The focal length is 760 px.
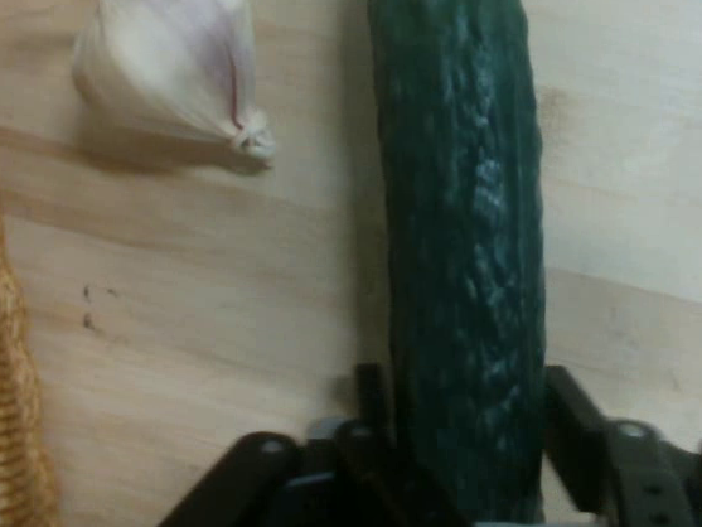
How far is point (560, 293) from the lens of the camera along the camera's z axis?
0.628 ft

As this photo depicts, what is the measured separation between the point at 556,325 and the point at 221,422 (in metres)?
0.091

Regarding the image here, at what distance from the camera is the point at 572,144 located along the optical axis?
19.2 centimetres

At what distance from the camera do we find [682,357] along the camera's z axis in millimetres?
189

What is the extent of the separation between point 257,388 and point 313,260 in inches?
1.48

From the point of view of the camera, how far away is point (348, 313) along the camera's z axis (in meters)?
0.202

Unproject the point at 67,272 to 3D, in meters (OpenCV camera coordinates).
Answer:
(-0.077, 0.003, 0.208)

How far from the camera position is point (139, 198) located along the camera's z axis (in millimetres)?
206

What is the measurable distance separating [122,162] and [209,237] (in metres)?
0.031

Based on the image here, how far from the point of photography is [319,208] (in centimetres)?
20.3

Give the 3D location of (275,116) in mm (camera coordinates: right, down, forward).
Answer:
(-20, -39, 203)

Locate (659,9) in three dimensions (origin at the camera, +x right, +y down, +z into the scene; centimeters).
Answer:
(7.6, -6.2, 19.1)

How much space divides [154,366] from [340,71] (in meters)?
0.094

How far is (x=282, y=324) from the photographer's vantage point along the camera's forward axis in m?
0.203

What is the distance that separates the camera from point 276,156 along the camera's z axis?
203 mm

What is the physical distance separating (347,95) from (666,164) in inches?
3.22

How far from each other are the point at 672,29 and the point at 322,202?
9.6 cm

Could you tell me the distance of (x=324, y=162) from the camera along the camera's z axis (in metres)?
0.203
